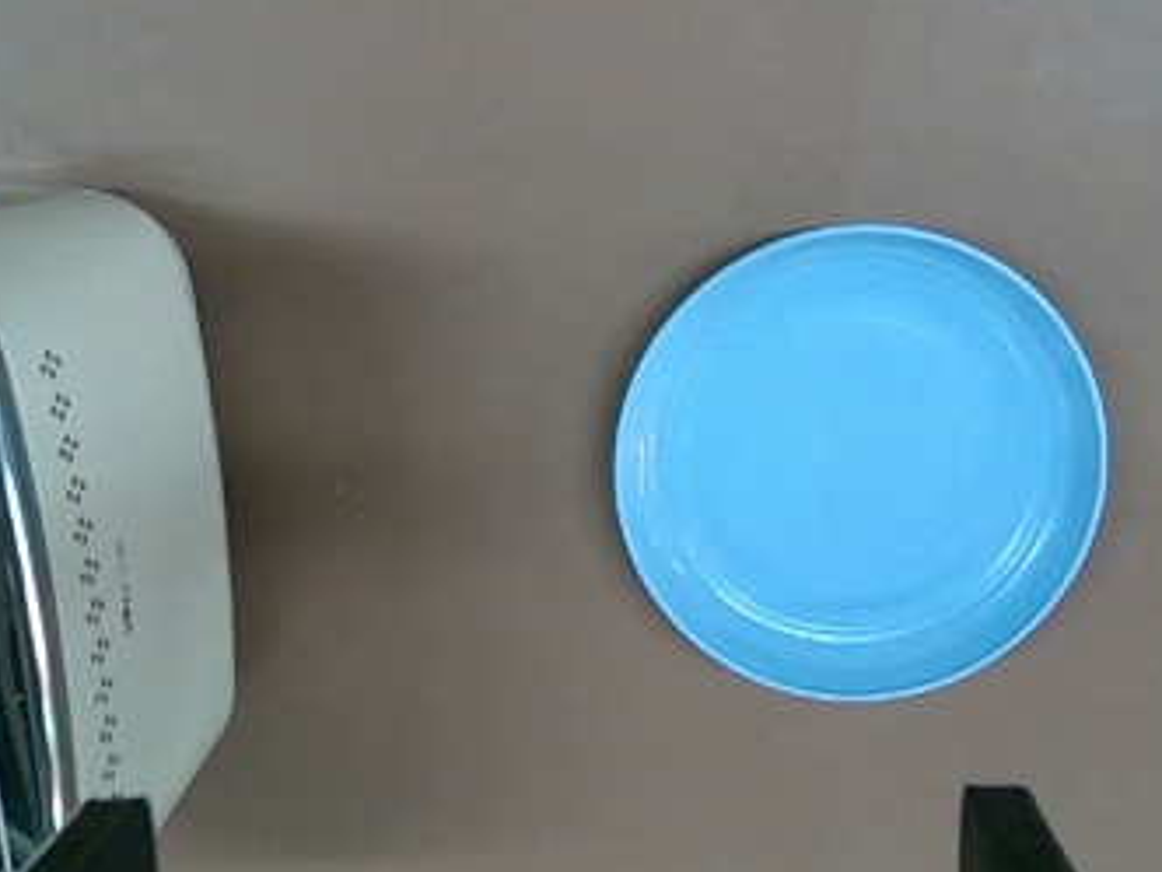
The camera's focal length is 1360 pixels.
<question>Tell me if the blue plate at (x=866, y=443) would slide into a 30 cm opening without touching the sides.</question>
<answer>yes</answer>
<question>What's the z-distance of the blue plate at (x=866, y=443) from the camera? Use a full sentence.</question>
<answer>Measured from the camera, the blue plate at (x=866, y=443) is 55.8 cm away.</answer>
